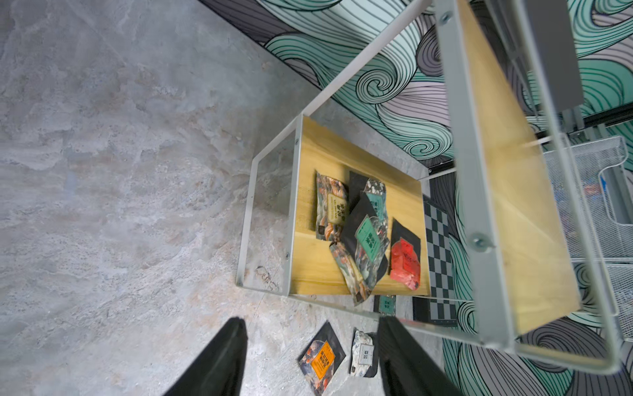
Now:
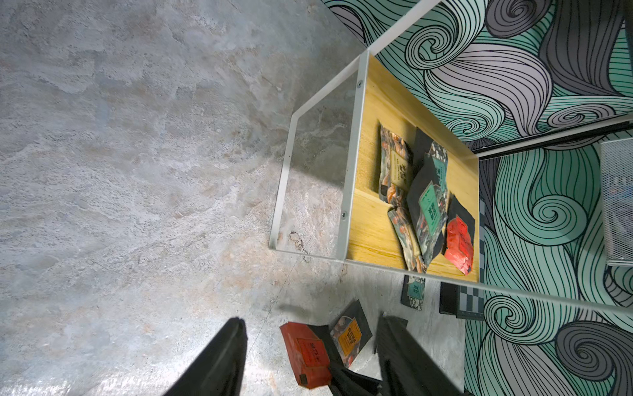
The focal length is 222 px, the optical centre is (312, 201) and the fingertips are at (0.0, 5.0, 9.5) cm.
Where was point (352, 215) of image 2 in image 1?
[294, 255]
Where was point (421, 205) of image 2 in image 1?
[358, 237]
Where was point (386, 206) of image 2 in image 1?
[327, 242]
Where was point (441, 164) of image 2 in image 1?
[378, 197]
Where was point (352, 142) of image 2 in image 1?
[292, 192]
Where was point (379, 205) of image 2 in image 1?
[319, 242]
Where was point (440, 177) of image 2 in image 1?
[377, 208]
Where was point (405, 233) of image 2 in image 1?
[346, 263]
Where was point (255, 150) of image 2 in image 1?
[218, 196]
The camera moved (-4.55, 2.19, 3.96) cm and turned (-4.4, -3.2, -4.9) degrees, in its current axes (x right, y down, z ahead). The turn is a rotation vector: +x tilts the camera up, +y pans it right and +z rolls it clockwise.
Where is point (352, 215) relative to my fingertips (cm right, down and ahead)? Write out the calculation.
Match in image 1: (294, 255)
Lens distortion: small
With the camera's turn undone = (294, 255) rotated by (4.4, 3.2, 4.9) degrees = (303, 236)
Parallax in x = 303 - 352 = -49 px
Pixels from centre = 303 - 312 = -9 px
Depth = (focal length * move right - pixels from centre * move ahead) / parallax = (222 * (-4.55) - (-9) * 3.96) / (-49) = (-1010.1 - (-35.64)) / (-49) = -974.46 / (-49) = 19.9 cm
Right of the camera = (x - centre x) * depth / focal length = (352 - 312) * 19.9 / 222 = 3.6 cm
Down from the camera = (y - centre y) * depth / focal length = (215 - 201) * 19.9 / 222 = 1.3 cm
Offset = (right, down, depth) - fingertips = (3.6, 1.3, 19.9) - (0.0, 5.0, 9.5) = (3.6, -3.7, 10.4) cm
If I closed now, would that point be between the fingertips? no
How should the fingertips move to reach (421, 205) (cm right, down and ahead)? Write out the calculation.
Match in image 1: (358, 237)
Lens distortion: small
With the camera's turn undone = (358, 237) rotated by (4.4, 3.2, 4.9) degrees = (368, 224)
Parallax in x = 368 - 421 = -53 px
Pixels from centre = 368 - 312 = 56 px
Depth = (focal length * move right - pixels from centre * move ahead) / parallax = (222 * (-4.55) - 56 * 3.96) / (-53) = (-1010.1 - 221.76) / (-53) = -1231.86 / (-53) = 23.2 cm
Right of the camera = (x - centre x) * depth / focal length = (421 - 312) * 23.2 / 222 = 11.4 cm
Down from the camera = (y - centre y) * depth / focal length = (205 - 201) * 23.2 / 222 = 0.4 cm
Offset = (right, down, depth) - fingertips = (11.4, 0.4, 23.2) - (0.0, 5.0, 9.5) = (11.4, -4.6, 13.7) cm
If I closed now, would that point be between the fingertips? no
